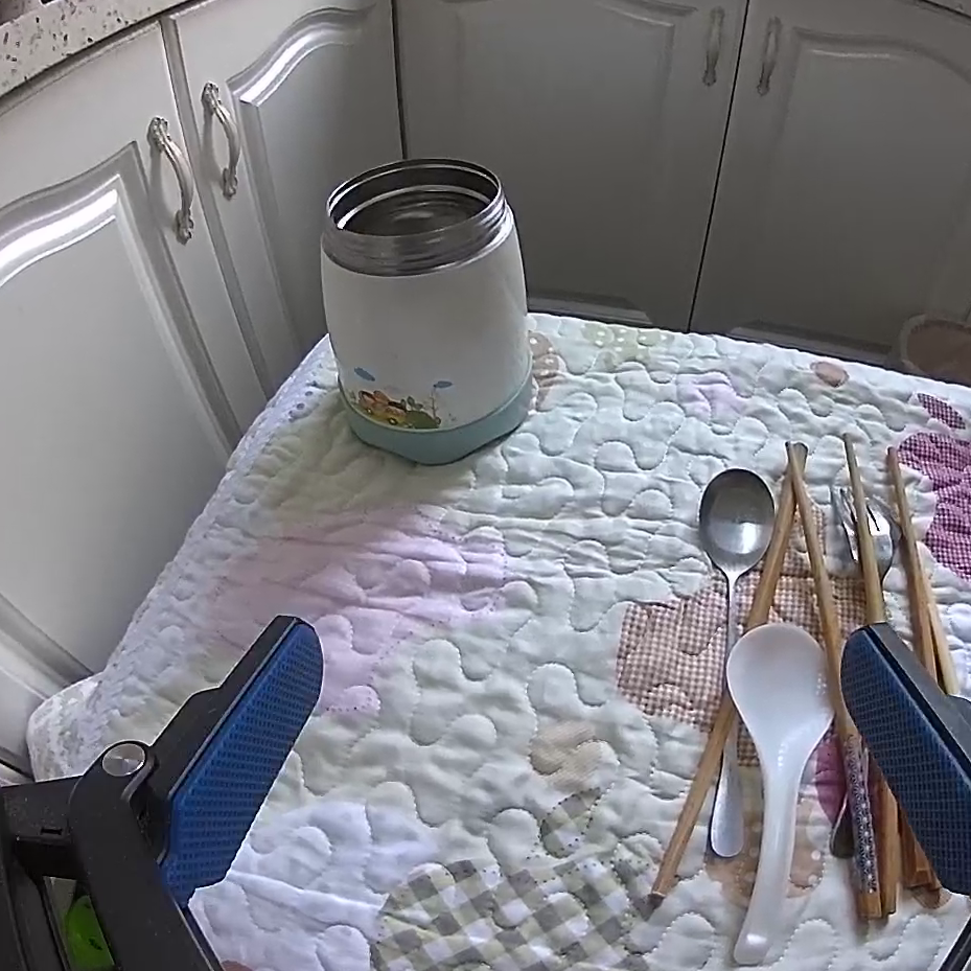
> If the open steel-rimmed jar were in the middle of the frame, which direction, left or right, would the camera turn to put the white ceramic spoon at (778, 731) there instead?
Right
> Suppose the picture is spun 180°: on which side of the white ceramic spoon at (778, 731) does the open steel-rimmed jar land, left or right?
Right
